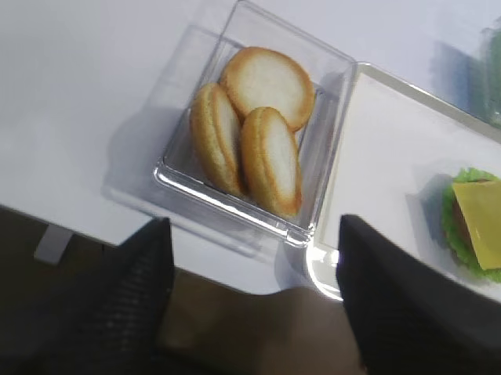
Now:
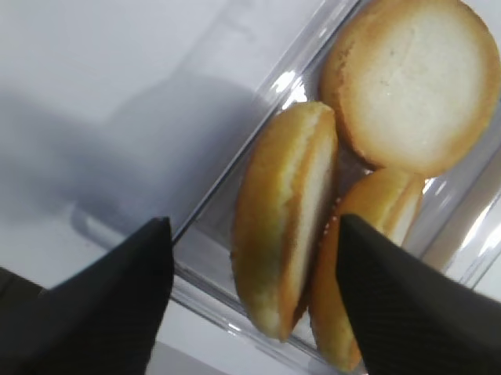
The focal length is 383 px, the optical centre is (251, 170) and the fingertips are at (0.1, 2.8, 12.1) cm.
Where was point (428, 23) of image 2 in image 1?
[260, 60]
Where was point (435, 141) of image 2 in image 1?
[288, 110]
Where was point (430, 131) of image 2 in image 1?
[283, 106]
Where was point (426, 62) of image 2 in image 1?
[267, 76]
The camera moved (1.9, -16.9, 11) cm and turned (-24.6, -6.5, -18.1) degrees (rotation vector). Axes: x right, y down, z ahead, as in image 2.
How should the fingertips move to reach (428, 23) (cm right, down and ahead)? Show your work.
Same point in image 1: (260, 60)
Lens distortion: small
With the camera's turn undone = (260, 60) rotated by (24.6, 6.5, 18.1) degrees = (386, -139)
Shift in y = -139 − 23 = -162 px
Pixels from centre = -139 − 170 = -309 px
Depth = (focal length × move down − pixels from centre × move ahead) / shift = (383 × (-16.9) − (-309) × 11) / (-162) = (-6472.7 − (-3399)) / (-162) = -3073.7 / (-162) = 19.0 cm
Right of the camera = (x − centre x) × depth / focal length = (428 − 251) × 19.0 / 383 = 8.8 cm
Down from the camera = (y − centre y) × depth / focal length = (23 − 170) × 19.0 / 383 = -7.3 cm
Offset = (right, down, depth) − fingertips = (8.8, -7.3, 19.0) − (0.1, 2.8, 12.1) = (8.7, -10.1, 6.9) cm
If I closed now, would that point be between the fingertips? no
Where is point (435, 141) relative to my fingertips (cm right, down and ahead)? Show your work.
Same point in image 1: (288, 110)
Lens distortion: small
With the camera's turn undone = (288, 110) rotated by (24.6, 6.5, 18.1) degrees = (393, -57)
Shift in y = -57 − 141 = -198 px
Pixels from centre = -57 − 170 = -227 px
Depth = (focal length × move down − pixels from centre × move ahead) / shift = (383 × (-16.9) − (-227) × 11) / (-198) = (-6472.7 − (-2497)) / (-198) = -3975.7 / (-198) = 20.1 cm
Right of the camera = (x − centre x) × depth / focal length = (435 − 251) × 20.1 / 383 = 9.7 cm
Down from the camera = (y − centre y) × depth / focal length = (141 − 170) × 20.1 / 383 = -1.5 cm
Offset = (right, down, depth) − fingertips = (9.7, -1.5, 20.1) − (0.1, 2.8, 12.1) = (9.6, -4.3, 8.0) cm
If I closed now, would that point be between the fingertips? no
